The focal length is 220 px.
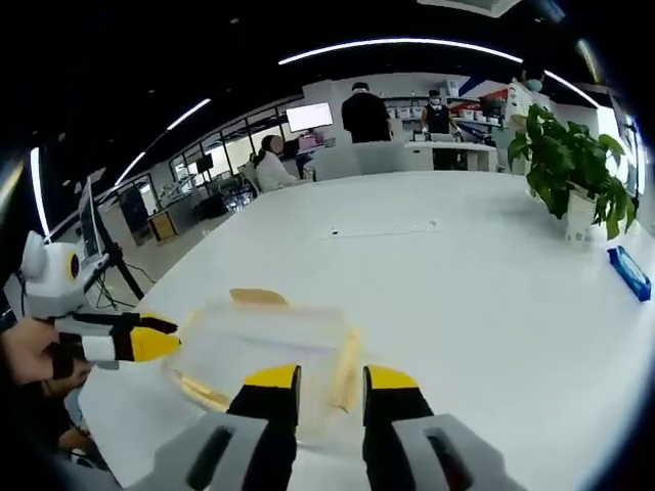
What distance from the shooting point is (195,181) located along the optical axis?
4107 mm

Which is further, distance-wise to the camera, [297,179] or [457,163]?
[457,163]

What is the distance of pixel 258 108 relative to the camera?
13.606ft

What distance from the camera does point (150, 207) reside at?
3.955 m

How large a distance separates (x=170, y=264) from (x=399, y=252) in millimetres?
3116

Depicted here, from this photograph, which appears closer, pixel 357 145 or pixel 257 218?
pixel 257 218

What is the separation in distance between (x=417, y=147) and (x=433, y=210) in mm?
2178

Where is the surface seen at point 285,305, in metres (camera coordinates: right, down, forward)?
(-0.061, 0.061, 0.293)

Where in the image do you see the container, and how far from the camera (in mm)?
[268,341], 242 mm

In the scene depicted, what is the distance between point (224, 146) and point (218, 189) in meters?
1.314

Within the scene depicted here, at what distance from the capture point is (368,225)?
0.453m

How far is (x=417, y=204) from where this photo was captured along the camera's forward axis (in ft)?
1.695

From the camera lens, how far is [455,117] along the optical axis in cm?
320.2

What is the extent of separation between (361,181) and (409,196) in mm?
320

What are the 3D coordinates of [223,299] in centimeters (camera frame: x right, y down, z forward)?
(-18.0, 6.4, 33.5)

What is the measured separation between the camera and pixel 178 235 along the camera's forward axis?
3.567 meters

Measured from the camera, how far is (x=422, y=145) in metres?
2.088

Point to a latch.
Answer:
(347, 360)

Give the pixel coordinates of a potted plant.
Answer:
(575, 164)

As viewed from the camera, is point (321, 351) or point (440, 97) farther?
point (440, 97)
